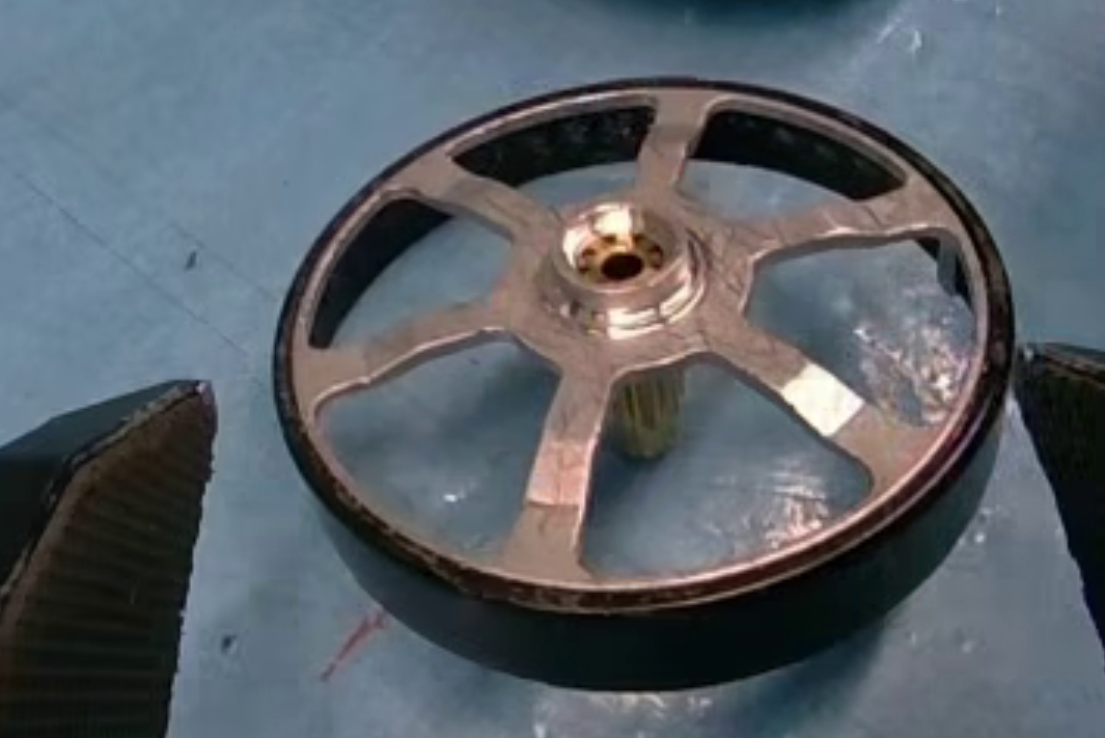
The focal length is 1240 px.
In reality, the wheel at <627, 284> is 7 cm wide.
